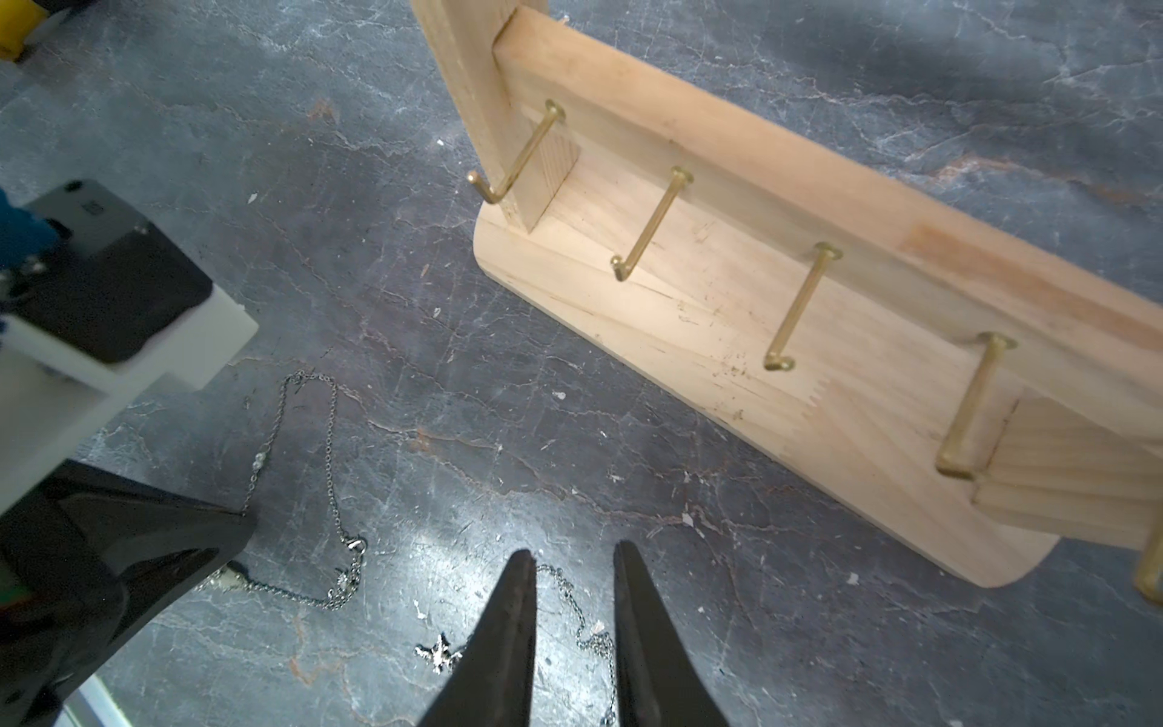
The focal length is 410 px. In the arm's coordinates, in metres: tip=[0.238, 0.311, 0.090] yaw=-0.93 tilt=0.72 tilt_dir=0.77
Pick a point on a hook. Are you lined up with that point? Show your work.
Hook: at (680, 177)
Spot straight below the gripper: (595, 528)
Offset right in the image: about 0.029 m
Offset up in the image: about 0.097 m
Image right, in the arm's axes = (cos(yaw), sin(yaw)) = (cos(-0.93), sin(-0.93)) = (0.598, -0.802)
Image up, in the arm's axes = (-sin(yaw), cos(yaw)) = (0.802, 0.598)
Move = offset right * image right + offset up * image up = 0.029 * (0.598, -0.802) + 0.097 * (0.802, 0.598) = (0.095, 0.035) m
Target = tip + move = (0.238, 0.311) + (0.095, 0.035) = (0.333, 0.346) m
Distance to move = sqrt(0.095^2 + 0.035^2) = 0.101 m
Lined up (within 0.02 m)? 0.101 >= 0.02, so no
